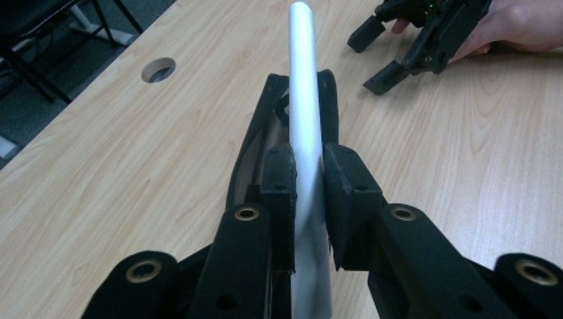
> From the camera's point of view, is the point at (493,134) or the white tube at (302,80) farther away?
The point at (493,134)
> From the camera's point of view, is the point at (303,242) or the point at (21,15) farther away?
The point at (21,15)
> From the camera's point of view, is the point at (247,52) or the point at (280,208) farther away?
The point at (247,52)
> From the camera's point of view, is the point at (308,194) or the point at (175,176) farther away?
The point at (175,176)
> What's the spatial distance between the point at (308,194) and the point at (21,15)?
Roughly 145.7 cm
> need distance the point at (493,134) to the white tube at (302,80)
Roughly 24.0 cm
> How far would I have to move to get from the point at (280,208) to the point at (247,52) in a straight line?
Roughly 34.4 cm
